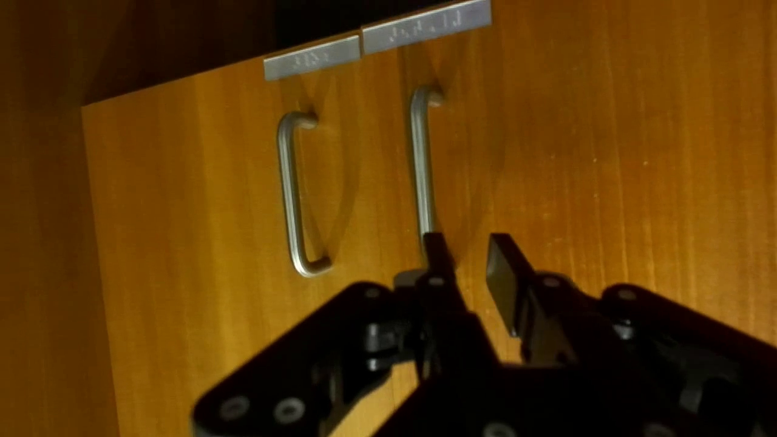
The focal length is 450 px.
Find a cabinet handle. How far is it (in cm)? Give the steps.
Location: (427, 96)
Endpoints: (418, 228), (427, 85)
Size in the image = sqrt((427 - 418)^2 + (228 - 85)^2) = 143 px
Physical size ≈ 7.3 cm
Distance from the camera = focal length * physical size / size in the image = 450 * 7.3 / 143 = 23.0 cm
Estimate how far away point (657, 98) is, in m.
0.204
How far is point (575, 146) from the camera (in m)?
0.221
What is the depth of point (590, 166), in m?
0.219
